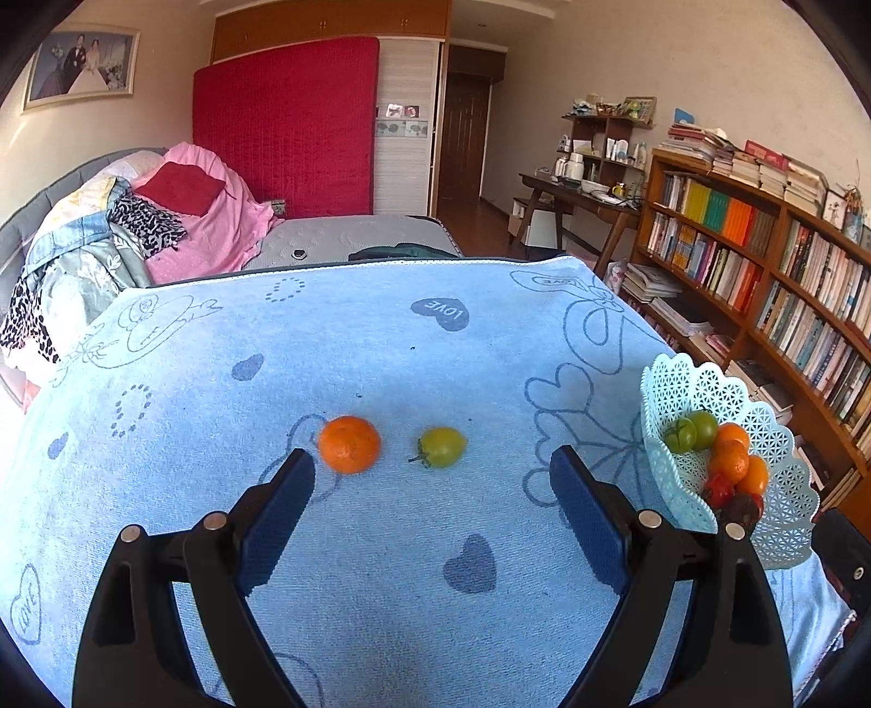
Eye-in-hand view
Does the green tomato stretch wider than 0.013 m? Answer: Yes.
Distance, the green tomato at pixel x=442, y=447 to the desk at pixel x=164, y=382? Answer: Roughly 0.27 m.
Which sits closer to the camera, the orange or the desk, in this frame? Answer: The orange.
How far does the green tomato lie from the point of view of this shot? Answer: Roughly 0.21 m.
